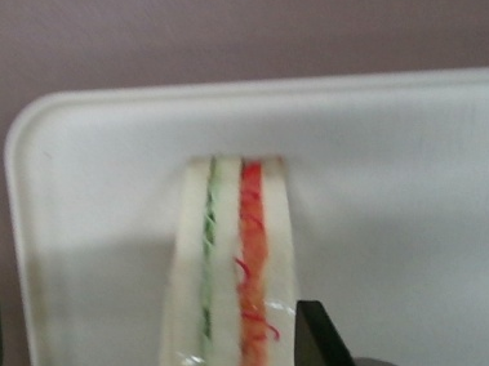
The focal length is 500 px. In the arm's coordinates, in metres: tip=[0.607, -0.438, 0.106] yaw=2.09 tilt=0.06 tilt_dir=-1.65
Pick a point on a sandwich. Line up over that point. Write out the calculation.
Sandwich: at (231, 309)
Spot straight below the gripper: (174, 221)
Gap right in the image ≈ 0.027 m
Gap up in the image ≈ -0.012 m
Image right, in the arm's axes = (cos(yaw), sin(yaw)) = (cos(2.09), sin(2.09)) = (-0.496, 0.868)
Image up, in the arm's axes = (-sin(yaw), cos(yaw)) = (-0.868, -0.496)
Move = gap right · image right + gap up · image up = 0.027 · (-0.496, 0.868) + (-0.012) · (-0.868, -0.496) = (-0.003, 0.029) m
Goal = tip + move = (0.607, -0.438) + (-0.003, 0.029) = (0.604, -0.409) m
Length of the move = √((-0.003)² + 0.029²) = 0.029 m
Lined up before the move (within 0.02 m)? 0.029 ≥ 0.02, so no
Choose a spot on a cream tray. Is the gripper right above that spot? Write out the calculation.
Cream tray: at (417, 218)
Spot straight below the gripper: (174, 221)
Gap right in the image ≈ 0.126 m
Gap up in the image ≈ 0.001 m
Image right, in the arm's axes = (cos(yaw), sin(yaw)) = (cos(2.09), sin(2.09)) = (-0.496, 0.868)
Image up, in the arm's axes = (-sin(yaw), cos(yaw)) = (-0.868, -0.496)
Move = gap right · image right + gap up · image up = 0.126 · (-0.496, 0.868) + 0.001 · (-0.868, -0.496) = (-0.063, 0.109) m
Goal = tip + move = (0.607, -0.438) + (-0.063, 0.109) = (0.544, -0.329) m
Length of the move = √((-0.063)² + 0.109²) = 0.126 m
Lined up (within 0.02 m)? 0.126 ≥ 0.02, so no
